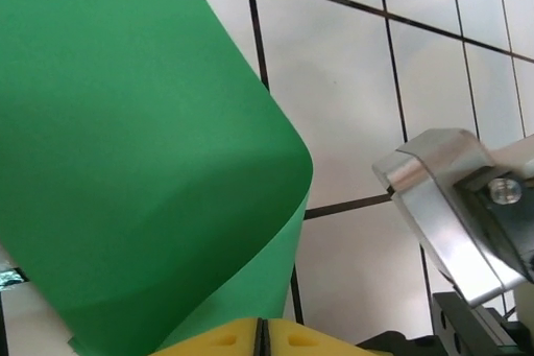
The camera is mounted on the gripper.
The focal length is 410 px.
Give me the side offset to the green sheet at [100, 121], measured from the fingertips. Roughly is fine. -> Left: 5 centimetres
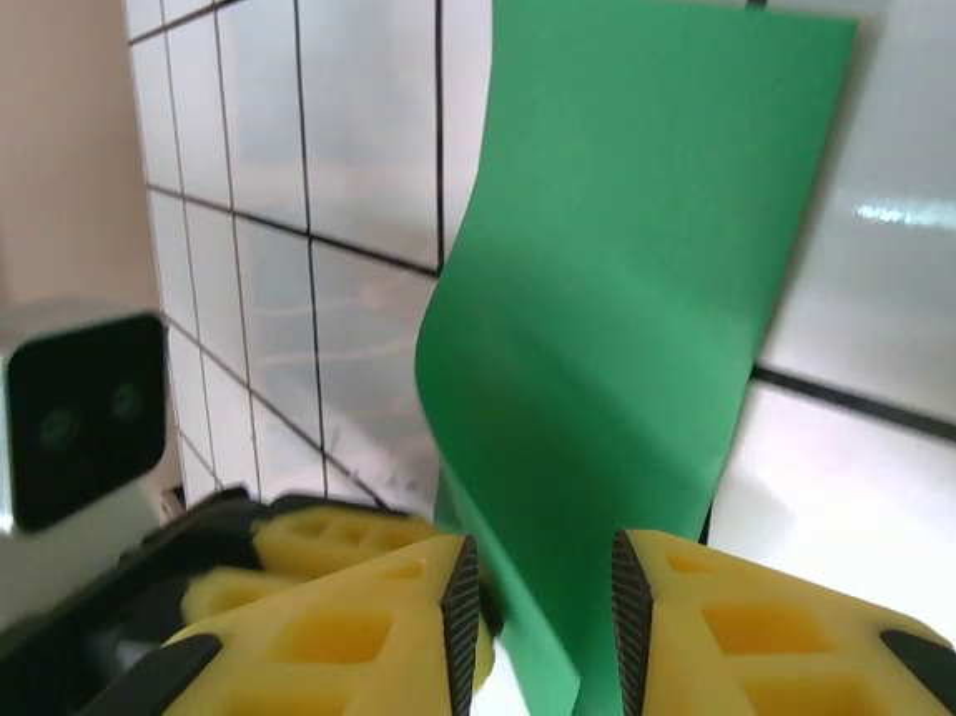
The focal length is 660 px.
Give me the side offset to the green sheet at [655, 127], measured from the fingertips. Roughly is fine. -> Right: 2 centimetres
